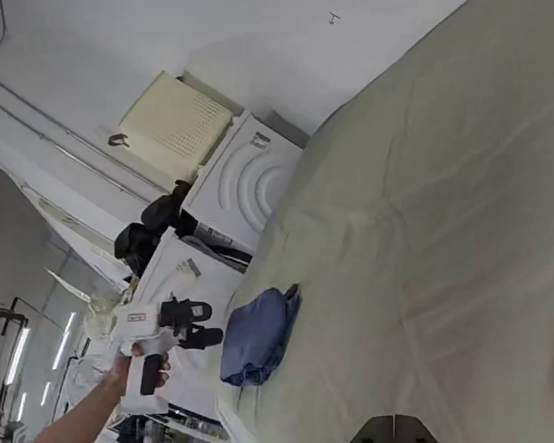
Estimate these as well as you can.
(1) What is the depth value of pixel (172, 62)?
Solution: around 171 cm
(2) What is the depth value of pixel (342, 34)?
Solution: around 117 cm
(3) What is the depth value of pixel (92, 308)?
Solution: around 134 cm
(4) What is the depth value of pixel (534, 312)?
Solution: around 16 cm
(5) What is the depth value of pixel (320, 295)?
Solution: around 49 cm
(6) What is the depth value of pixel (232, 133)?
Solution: around 154 cm
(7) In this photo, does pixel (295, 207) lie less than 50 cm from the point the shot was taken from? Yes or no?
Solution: no
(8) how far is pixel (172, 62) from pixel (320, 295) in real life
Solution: around 167 cm
